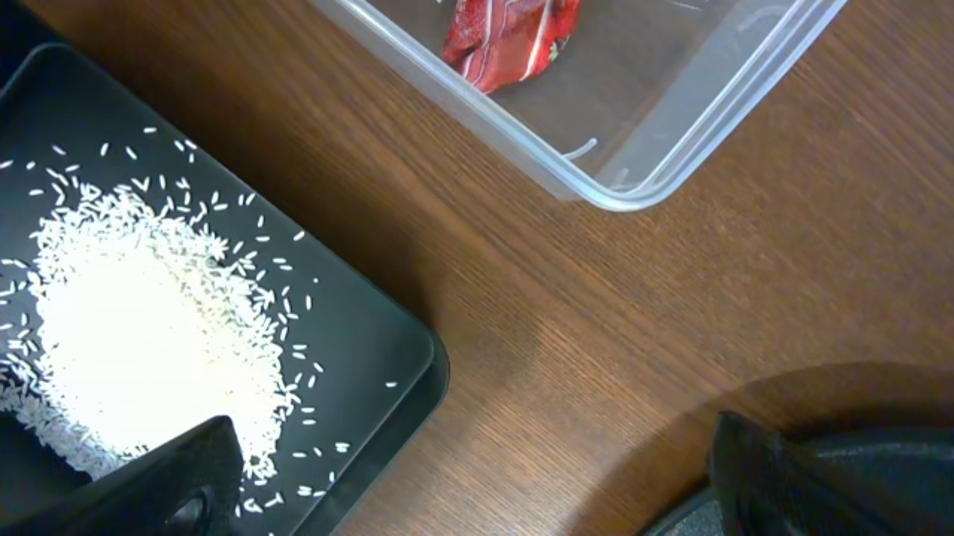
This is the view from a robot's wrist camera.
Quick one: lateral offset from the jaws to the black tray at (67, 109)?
left: 20.2 centimeters
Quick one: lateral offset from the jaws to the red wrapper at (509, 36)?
right: 1.4 centimeters
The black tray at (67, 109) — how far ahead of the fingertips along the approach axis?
17.5 centimeters
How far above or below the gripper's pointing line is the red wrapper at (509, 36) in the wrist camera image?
up: 7.1 centimeters
